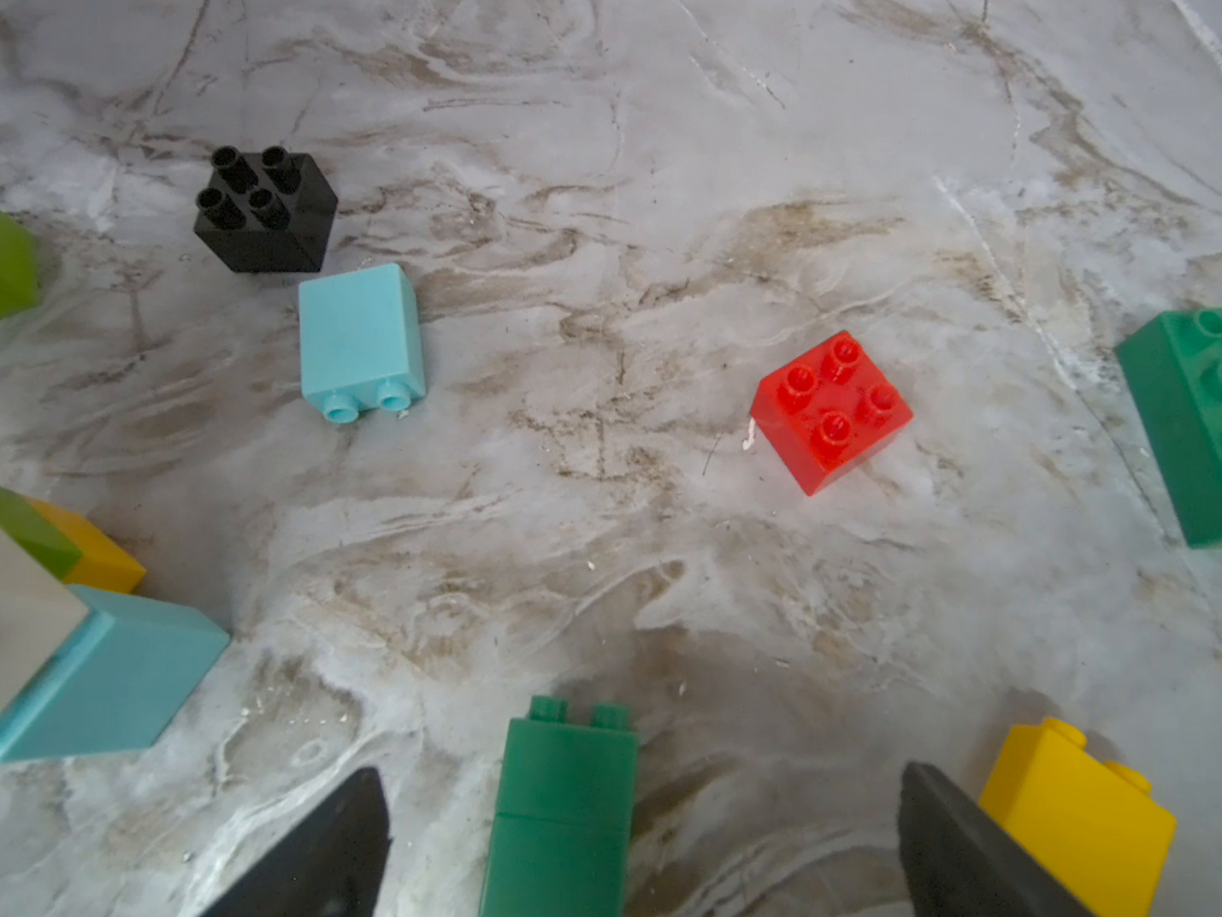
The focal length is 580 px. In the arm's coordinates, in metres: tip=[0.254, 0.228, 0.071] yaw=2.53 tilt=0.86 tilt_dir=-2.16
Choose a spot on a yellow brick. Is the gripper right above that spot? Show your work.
Yellow brick: pixel (1071, 806)
Where the gripper would land: (655, 774)
Offset right in the picture ≈ 0.096 m
Offset up in the picture ≈ -0.005 m
Picture right, in the arm's axes = (cos(yaw), sin(yaw)) = (cos(2.53), sin(2.53)) = (-0.819, 0.574)
Picture up, in the arm's axes = (-sin(yaw), cos(yaw)) = (-0.574, -0.819)
Move = offset right · picture right + offset up · picture up = 0.096 · (-0.819, 0.574) + (-0.005) · (-0.574, -0.819) = (-0.076, 0.059) m
New position = tip + move = (0.254, 0.228) + (-0.076, 0.059) = (0.178, 0.287) m
Length of the move = √((-0.076)² + 0.059²) = 0.096 m
Lined up (within 0.02 m)? 0.096 ≥ 0.02, so no
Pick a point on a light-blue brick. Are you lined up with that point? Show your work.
Light-blue brick: pixel (359, 310)
Where the gripper would land: (655, 774)
Offset right in the picture ≈ -0.090 m
Offset up in the picture ≈ 0.120 m
Picture right, in the arm's axes = (cos(yaw), sin(yaw)) = (cos(2.53), sin(2.53)) = (-0.819, 0.574)
Picture up, in the arm's axes = (-sin(yaw), cos(yaw)) = (-0.574, -0.819)
Move = offset right · picture right + offset up · picture up = -0.090 · (-0.819, 0.574) + 0.120 · (-0.574, -0.819) = (0.005, -0.150) m
New position = tip + move = (0.254, 0.228) + (0.005, -0.150) = (0.259, 0.078) m
Length of the move = √(0.005² + (-0.150)²) = 0.150 m
Lined up (within 0.02 m)? 0.150 ≥ 0.02, so no
